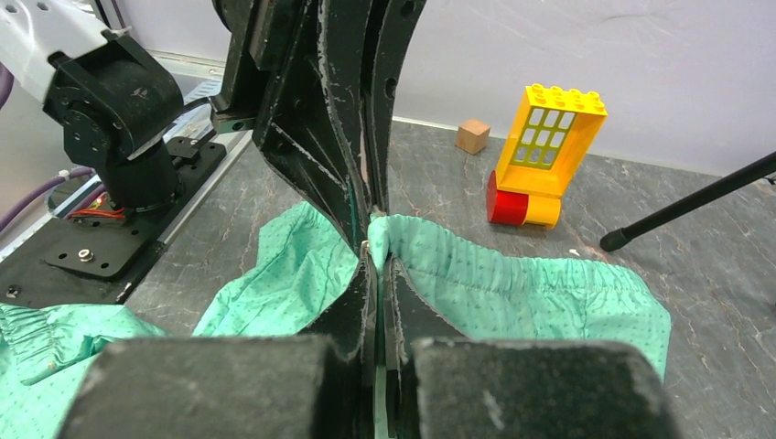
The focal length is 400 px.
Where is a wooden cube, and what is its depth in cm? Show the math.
Position in the image: (472, 130)
Edge pixels: (465, 150), (479, 122)
Apparent size = sqrt((479 - 465)^2 + (150 - 122)^2) = 31 px
Real size: about 3.9 cm
Distance from the camera = focal length * real size / apparent size = 400 * 3.9 / 31 = 50.3 cm
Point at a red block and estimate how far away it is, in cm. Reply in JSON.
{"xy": [508, 203], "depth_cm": 38.8}
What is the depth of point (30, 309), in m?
0.292
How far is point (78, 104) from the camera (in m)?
0.284
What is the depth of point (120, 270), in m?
0.329
